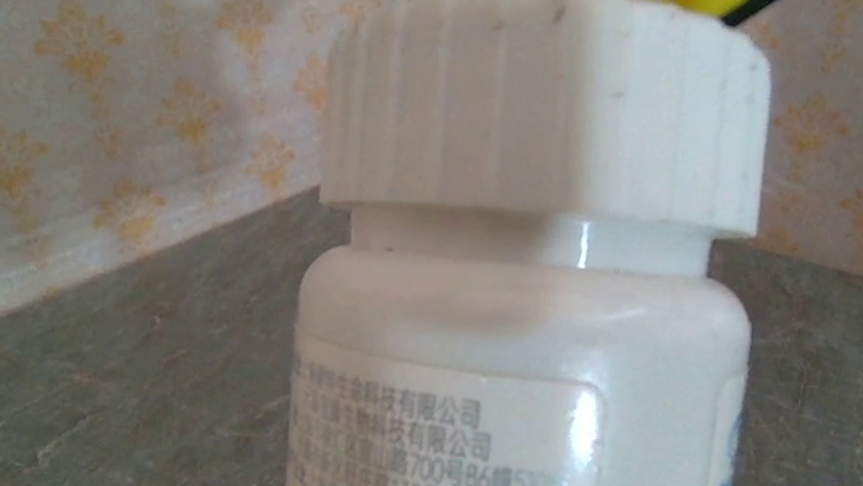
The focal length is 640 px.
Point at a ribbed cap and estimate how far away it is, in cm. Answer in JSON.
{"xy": [518, 100], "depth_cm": 4.3}
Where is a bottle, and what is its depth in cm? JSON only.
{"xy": [518, 375], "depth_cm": 4.4}
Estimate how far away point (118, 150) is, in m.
0.474
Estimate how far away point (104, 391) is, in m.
0.364
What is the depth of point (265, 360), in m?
0.395
